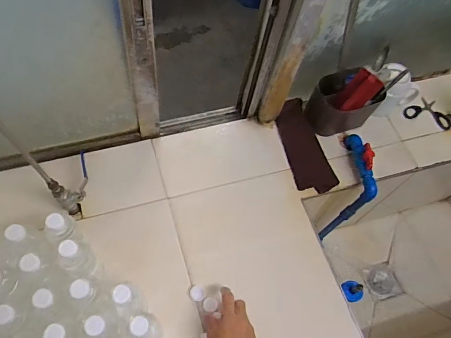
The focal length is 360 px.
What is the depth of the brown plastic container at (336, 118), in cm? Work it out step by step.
Endpoints: (307, 119), (361, 67)
Physical size ≈ 17.8 cm
Apparent size = √((361 - 307)² + (119 - 67)²) = 75 px
Distance = focal length · physical size / apparent size = 360 · 17.8 / 75 = 85.4 cm
